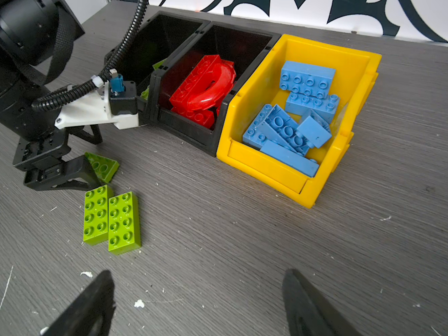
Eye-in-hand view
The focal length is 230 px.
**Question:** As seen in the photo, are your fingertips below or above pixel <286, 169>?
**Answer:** below

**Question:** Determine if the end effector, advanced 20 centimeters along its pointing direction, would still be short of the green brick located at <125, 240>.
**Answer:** no

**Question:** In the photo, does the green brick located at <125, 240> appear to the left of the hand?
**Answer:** yes

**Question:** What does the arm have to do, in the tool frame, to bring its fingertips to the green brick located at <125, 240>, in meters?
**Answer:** left by 0.083 meters, then down by 0.116 meters, then forward by 0.128 meters

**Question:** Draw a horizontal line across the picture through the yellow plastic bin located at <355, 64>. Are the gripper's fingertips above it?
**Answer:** no

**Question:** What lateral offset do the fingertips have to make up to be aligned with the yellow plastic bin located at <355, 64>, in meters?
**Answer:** right by 0.191 meters

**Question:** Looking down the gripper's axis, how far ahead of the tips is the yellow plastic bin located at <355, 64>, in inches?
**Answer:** 8.9 inches

